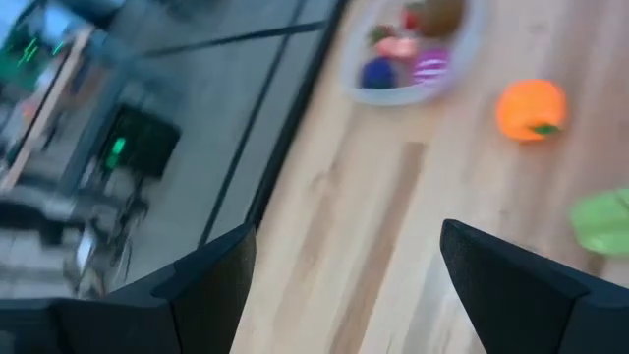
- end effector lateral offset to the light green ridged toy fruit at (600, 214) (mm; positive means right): 204
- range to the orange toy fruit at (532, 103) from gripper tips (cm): 26.4
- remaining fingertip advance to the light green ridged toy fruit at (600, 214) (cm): 12.0
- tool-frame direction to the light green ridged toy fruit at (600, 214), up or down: down
